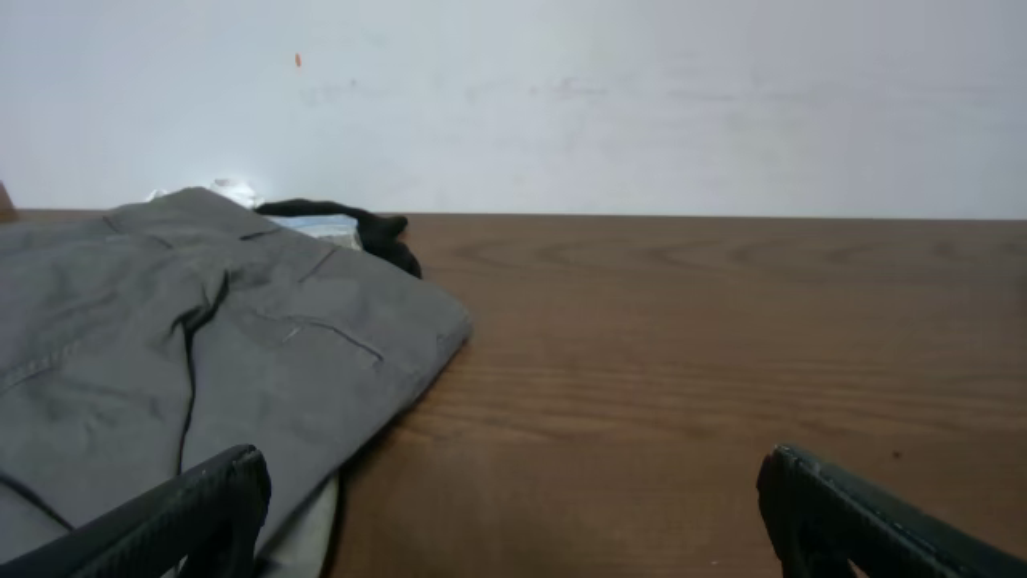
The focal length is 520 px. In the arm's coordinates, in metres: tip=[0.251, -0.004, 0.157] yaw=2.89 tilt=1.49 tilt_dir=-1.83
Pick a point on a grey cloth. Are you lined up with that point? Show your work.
Grey cloth: at (204, 328)
Going straight down, the gripper lands: below the picture
Offset right in the picture ≈ -0.206 m
Offset up in the picture ≈ 0.222 m
Picture right, in the arm's axes = (cos(yaw), sin(yaw)) = (cos(2.89), sin(2.89)) = (-0.969, 0.249)
Picture up, in the arm's axes = (-sin(yaw), cos(yaw)) = (-0.249, -0.969)
Move = offset right · picture right + offset up · picture up = -0.206 · (-0.969, 0.249) + 0.222 · (-0.249, -0.969) = (0.144, -0.266) m
Goal = tip + move = (0.251, -0.004) + (0.144, -0.266) = (0.395, -0.270) m
Distance to move = √(0.144² + (-0.266)²) = 0.302 m
Lined up (within 0.02 m)? 0.302 ≥ 0.02, so no
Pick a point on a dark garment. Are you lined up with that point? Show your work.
Dark garment: at (382, 246)
Going straight down, the gripper lands: below the picture
Offset right in the picture ≈ -0.119 m
Offset up in the picture ≈ 0.369 m
Picture right, in the arm's axes = (cos(yaw), sin(yaw)) = (cos(2.89), sin(2.89)) = (-0.969, 0.249)
Picture up, in the arm's axes = (-sin(yaw), cos(yaw)) = (-0.249, -0.969)
Move = offset right · picture right + offset up · picture up = -0.119 · (-0.969, 0.249) + 0.369 · (-0.249, -0.969) = (0.023, -0.387) m
Goal = tip + move = (0.251, -0.004) + (0.023, -0.387) = (0.274, -0.391) m
Distance to move = √(0.023² + (-0.387)²) = 0.388 m
Lined up (within 0.02 m)? 0.388 ≥ 0.02, so no
